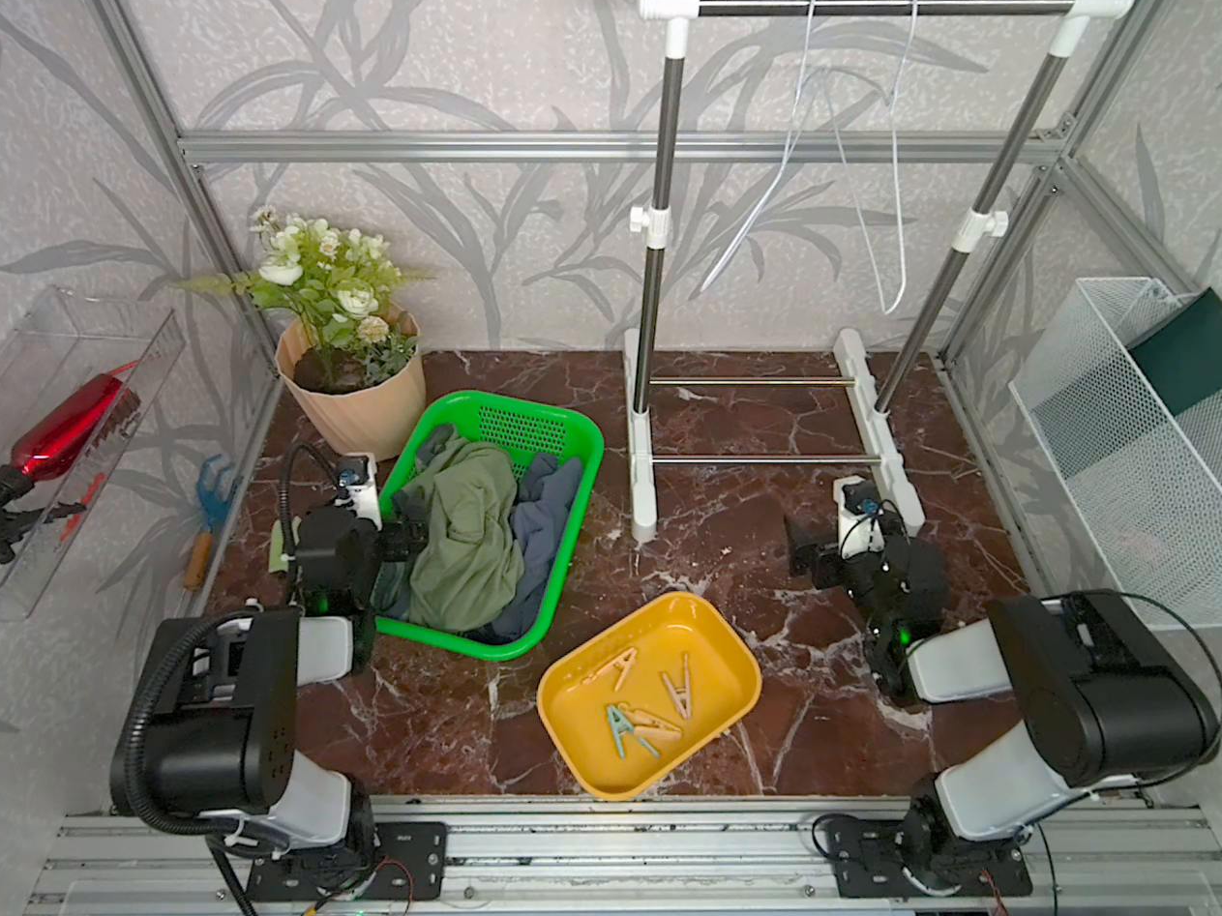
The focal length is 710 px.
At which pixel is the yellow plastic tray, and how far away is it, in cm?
(651, 684), 86.4 cm
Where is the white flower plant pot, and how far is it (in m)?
(349, 344), 0.995 m
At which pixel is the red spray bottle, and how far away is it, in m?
(76, 426), 0.681 m
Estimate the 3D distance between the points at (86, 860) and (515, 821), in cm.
45.6
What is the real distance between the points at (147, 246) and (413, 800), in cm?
77.0
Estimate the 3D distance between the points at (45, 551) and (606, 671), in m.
0.590
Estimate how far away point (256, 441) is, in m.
1.158
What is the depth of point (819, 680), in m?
0.877
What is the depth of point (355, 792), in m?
0.675
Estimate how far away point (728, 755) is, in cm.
82.2
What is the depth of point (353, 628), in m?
0.700
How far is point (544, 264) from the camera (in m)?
1.140
